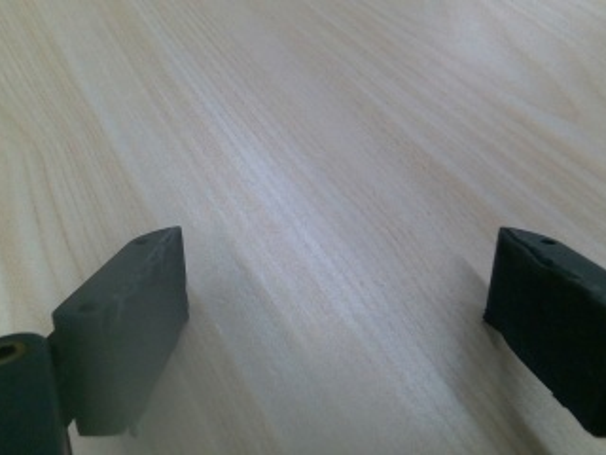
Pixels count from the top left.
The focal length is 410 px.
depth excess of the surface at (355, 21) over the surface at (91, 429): 9.6 cm
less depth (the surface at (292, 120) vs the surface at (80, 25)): the surface at (292, 120)
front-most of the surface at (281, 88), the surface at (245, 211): the surface at (245, 211)
